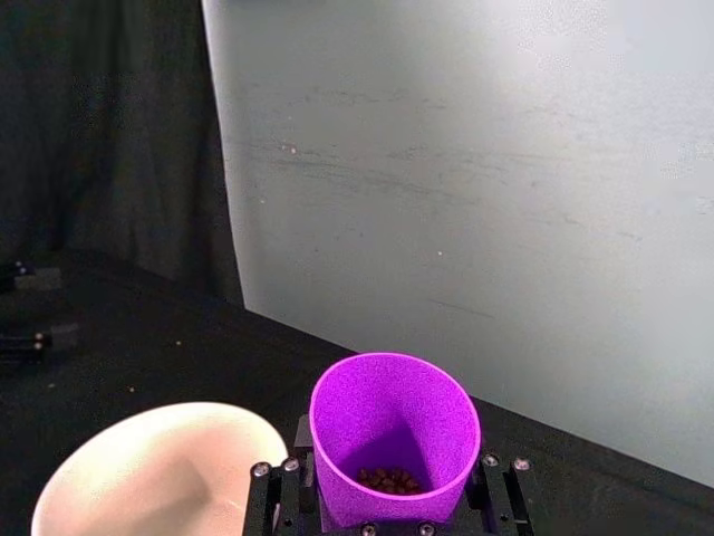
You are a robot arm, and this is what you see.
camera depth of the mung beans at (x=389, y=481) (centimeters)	16.4
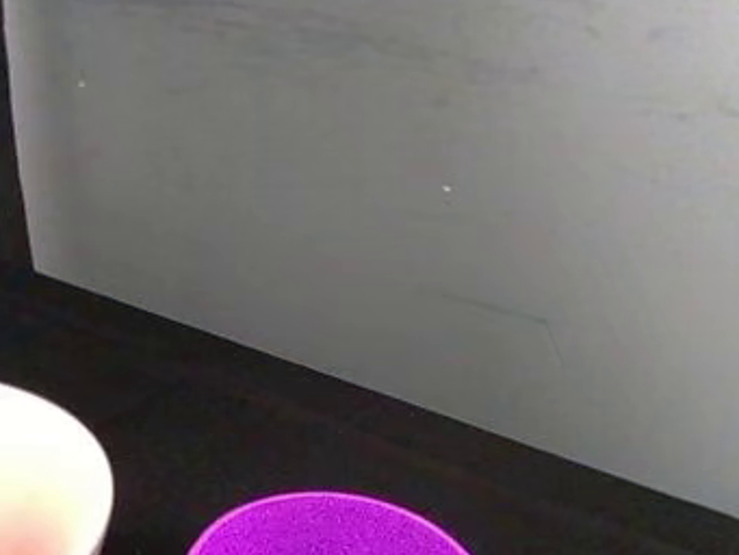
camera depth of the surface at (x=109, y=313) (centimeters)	49.2
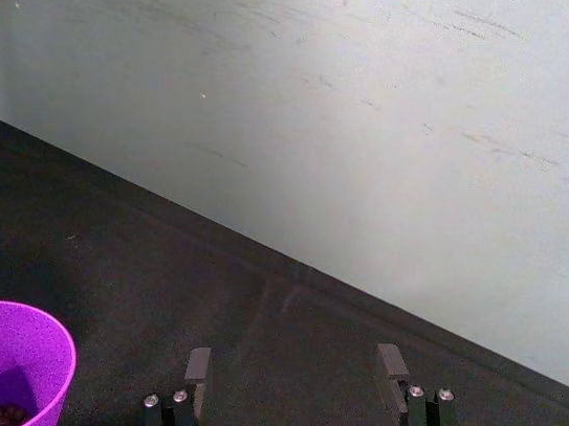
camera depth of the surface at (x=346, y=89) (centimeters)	64.2
